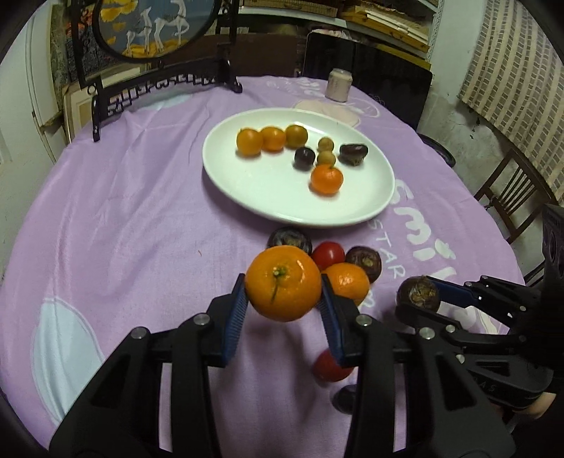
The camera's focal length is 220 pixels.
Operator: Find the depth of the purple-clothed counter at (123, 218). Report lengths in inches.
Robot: 7.9 in from the camera.
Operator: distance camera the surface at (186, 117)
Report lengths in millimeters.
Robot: Roughly 370 mm.
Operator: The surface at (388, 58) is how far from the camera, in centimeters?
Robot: 92.6 cm from the camera.
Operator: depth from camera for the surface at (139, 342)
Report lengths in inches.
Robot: Approximately 2.3 in.
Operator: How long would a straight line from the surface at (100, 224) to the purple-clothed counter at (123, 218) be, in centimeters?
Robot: The distance is about 3.6 cm.
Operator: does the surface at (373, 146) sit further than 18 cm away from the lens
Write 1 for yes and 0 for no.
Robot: 1
